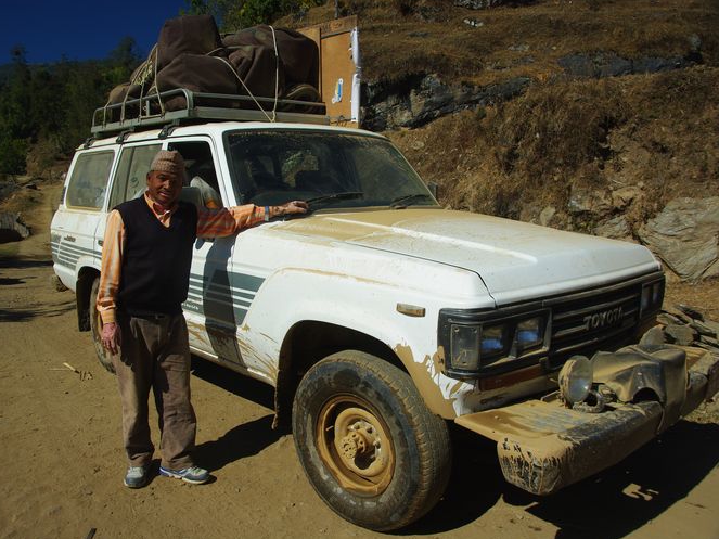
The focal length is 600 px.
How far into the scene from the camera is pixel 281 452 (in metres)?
3.86

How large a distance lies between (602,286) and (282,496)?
2058 millimetres

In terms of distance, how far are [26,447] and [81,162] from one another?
2.82m

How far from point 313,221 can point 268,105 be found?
2016 mm

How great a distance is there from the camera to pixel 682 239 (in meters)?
8.28

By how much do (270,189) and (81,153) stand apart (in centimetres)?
277

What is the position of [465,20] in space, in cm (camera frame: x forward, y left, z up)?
(2465, -436, 1023)

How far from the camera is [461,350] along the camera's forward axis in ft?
8.20

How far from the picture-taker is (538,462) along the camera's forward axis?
7.43 feet

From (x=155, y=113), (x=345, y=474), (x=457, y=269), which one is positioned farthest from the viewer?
(x=155, y=113)

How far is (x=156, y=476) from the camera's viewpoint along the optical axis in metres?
3.59

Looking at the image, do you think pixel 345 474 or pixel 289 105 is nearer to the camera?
pixel 345 474

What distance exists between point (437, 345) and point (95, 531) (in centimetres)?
201

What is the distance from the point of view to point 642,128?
10603mm

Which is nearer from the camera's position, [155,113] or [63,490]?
[63,490]

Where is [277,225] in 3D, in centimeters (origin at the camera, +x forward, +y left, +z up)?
(353, 49, 26)

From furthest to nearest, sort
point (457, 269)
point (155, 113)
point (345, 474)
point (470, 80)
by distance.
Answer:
point (470, 80) > point (155, 113) > point (345, 474) > point (457, 269)

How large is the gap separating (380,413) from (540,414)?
723 mm

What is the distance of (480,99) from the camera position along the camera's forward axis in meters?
15.6

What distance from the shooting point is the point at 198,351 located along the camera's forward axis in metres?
4.14

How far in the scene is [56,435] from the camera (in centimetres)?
407

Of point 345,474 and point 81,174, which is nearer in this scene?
point 345,474

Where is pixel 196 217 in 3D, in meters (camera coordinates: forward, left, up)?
(3.50, 0.96, 0.31)
